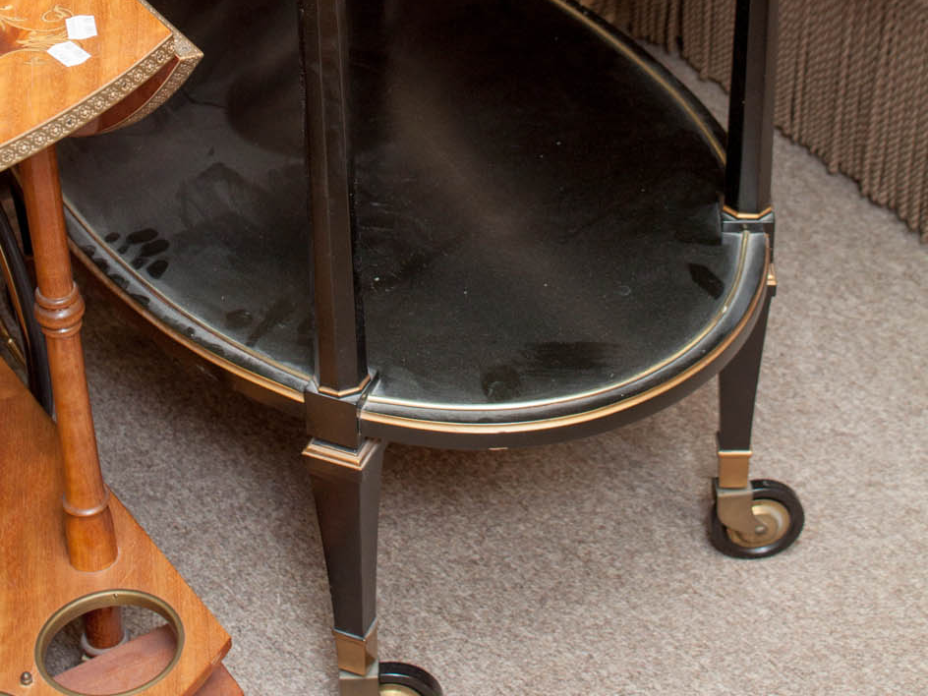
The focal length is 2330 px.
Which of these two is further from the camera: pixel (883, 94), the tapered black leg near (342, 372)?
pixel (883, 94)
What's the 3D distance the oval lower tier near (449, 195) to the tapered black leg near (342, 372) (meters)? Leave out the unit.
0.24
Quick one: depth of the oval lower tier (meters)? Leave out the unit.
1.76
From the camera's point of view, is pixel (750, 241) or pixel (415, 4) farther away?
pixel (415, 4)
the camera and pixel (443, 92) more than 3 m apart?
No.
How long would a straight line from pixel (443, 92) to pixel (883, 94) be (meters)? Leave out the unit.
0.43
